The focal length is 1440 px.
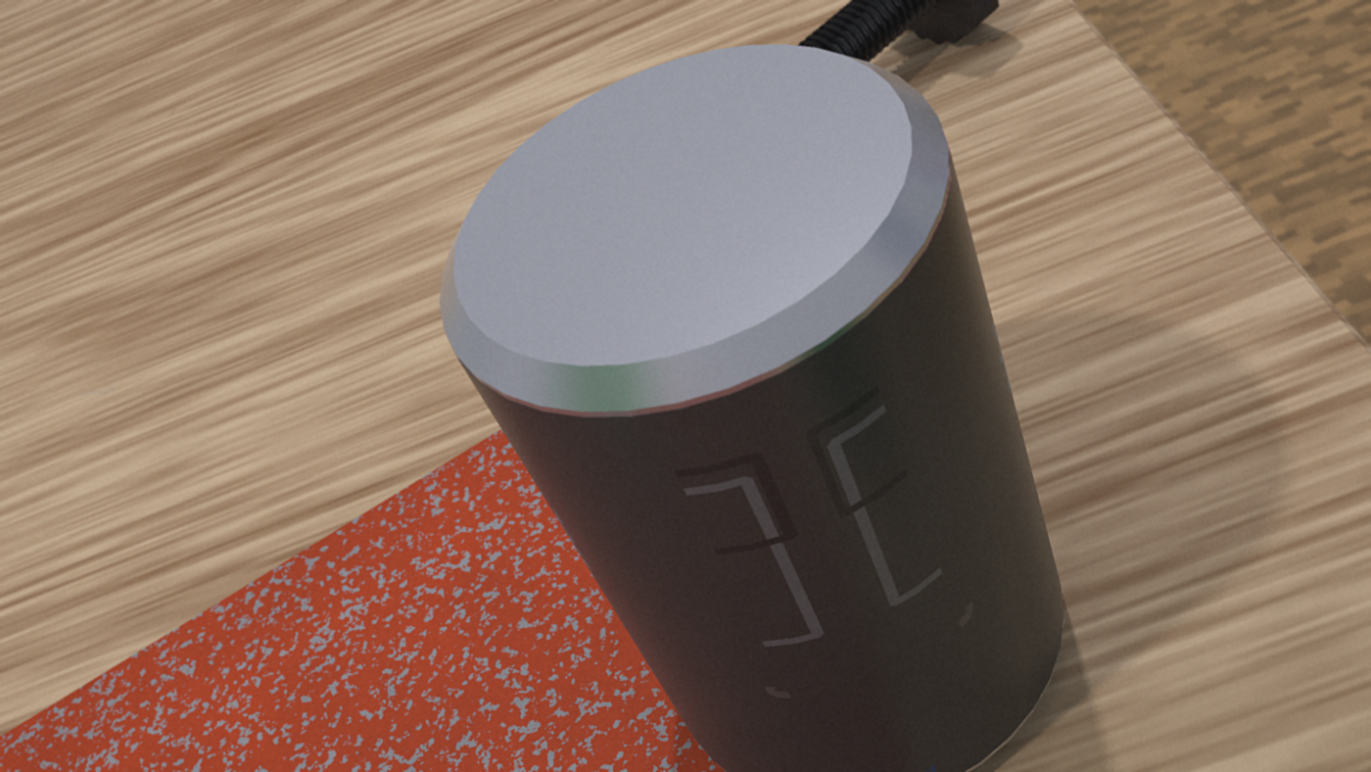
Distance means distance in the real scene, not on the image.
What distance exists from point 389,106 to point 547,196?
0.946 ft

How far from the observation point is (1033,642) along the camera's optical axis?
0.236m

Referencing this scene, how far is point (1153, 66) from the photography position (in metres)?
1.382

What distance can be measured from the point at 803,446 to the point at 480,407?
0.606 feet

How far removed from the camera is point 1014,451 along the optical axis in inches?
8.59

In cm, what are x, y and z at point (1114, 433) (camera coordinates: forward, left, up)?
(28.4, -8.5, -0.9)

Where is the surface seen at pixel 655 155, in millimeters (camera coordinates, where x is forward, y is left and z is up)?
(204, 4, 33)

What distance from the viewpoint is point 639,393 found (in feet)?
0.573

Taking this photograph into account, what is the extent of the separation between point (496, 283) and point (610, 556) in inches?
1.68

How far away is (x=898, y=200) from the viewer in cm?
18.0

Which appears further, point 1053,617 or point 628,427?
point 1053,617

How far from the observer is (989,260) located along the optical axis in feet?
1.083

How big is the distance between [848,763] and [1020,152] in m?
0.178

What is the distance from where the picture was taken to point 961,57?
15.29 inches

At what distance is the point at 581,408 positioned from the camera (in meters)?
0.178

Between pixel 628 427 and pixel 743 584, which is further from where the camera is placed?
pixel 743 584

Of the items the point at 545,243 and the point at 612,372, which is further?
the point at 545,243
